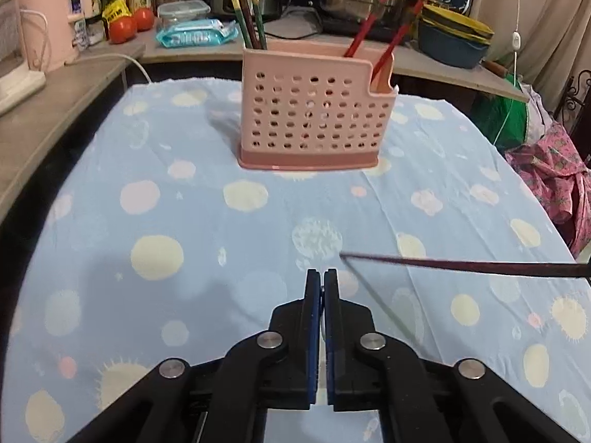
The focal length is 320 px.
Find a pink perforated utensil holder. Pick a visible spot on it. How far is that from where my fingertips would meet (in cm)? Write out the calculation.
Where the fingertips would meet: pixel (321, 277), depth ≈ 13.1 cm
Pink perforated utensil holder: pixel (311, 113), depth ≈ 34.6 cm
Ahead = object depth − fingertip depth = 34.6 − 13.1 = 21.5 cm
Right of the fingertips ≈ -1.2 cm
Down from the fingertips ≈ -12.6 cm
Straight-line distance = √(ahead² + right² + down²) = √(21.5² + (-1.2)² + (-12.6)²) = 24.9 cm
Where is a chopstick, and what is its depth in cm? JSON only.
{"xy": [405, 29], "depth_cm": 35.6}
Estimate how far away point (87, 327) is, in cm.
19.7
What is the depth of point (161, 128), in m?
0.408
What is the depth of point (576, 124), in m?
1.015
